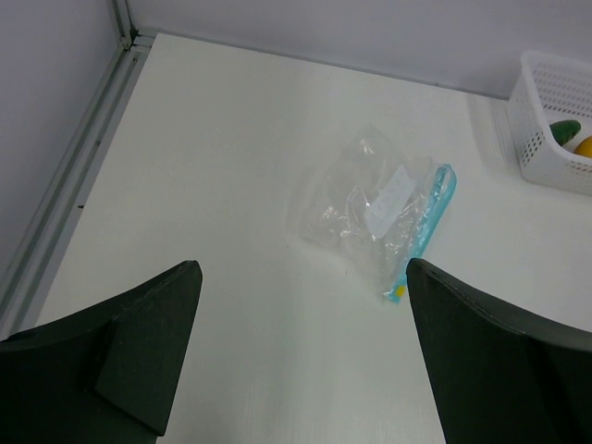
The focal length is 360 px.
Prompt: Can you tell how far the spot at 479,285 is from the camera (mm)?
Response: That's 510 millimeters.

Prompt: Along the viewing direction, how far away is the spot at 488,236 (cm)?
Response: 55.7 centimeters.

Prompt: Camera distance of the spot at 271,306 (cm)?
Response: It's about 44.7 centimeters away.

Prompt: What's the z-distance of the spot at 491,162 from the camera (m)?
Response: Estimated at 0.640 meters.

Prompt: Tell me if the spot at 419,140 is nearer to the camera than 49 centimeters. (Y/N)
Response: N

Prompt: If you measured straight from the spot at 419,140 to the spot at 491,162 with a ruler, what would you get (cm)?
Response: roughly 13.6 centimeters

